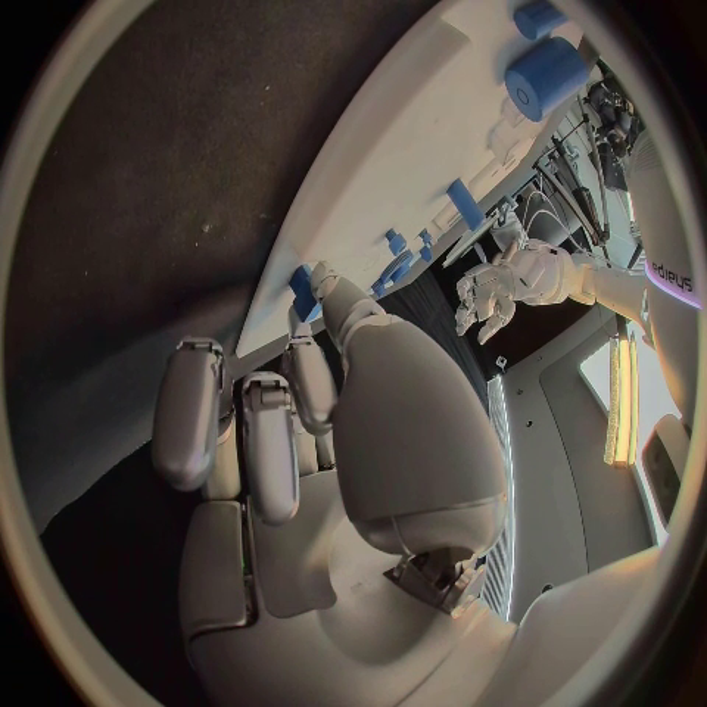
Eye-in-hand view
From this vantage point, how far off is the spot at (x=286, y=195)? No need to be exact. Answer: 8 centimeters
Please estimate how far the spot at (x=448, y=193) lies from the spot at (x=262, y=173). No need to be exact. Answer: 15 centimeters
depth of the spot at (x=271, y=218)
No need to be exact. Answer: 8 centimeters
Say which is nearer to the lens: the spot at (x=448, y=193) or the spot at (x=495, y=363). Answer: The spot at (x=448, y=193)
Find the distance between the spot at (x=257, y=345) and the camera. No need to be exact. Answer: 18 centimeters
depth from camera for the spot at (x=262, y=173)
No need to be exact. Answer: 6 centimeters
